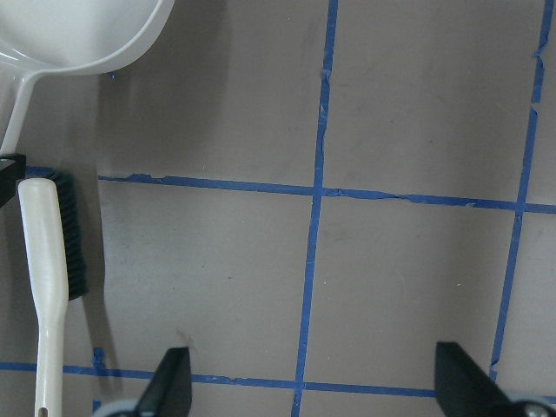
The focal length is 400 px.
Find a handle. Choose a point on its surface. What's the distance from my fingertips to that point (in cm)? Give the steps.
Where the fingertips would meet: pixel (309, 354), depth ≈ 16.0 cm
Handle: pixel (43, 232), depth ≈ 40.8 cm
Ahead = object depth - fingertip depth = 40.8 - 16.0 = 24.8 cm
Right of the fingertips ≈ -25.1 cm
Down from the fingertips ≈ -3.4 cm
Total distance = sqrt(ahead^2 + right^2 + down^2) = sqrt(24.8^2 + (-25.1)^2 + (-3.4)^2) = 35.4 cm
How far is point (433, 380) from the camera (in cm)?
49.8
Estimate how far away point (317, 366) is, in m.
0.494
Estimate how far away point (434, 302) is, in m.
0.483
